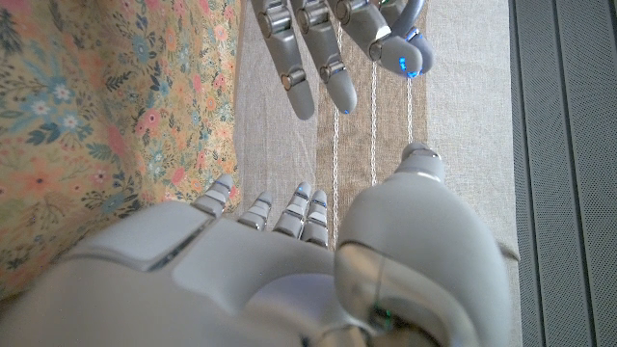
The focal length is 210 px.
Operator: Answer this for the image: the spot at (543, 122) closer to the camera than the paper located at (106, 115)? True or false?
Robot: False
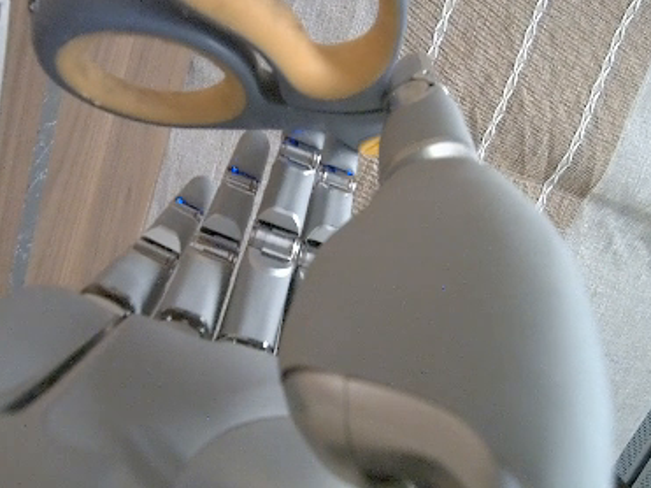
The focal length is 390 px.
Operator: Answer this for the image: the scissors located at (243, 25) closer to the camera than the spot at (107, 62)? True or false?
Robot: True
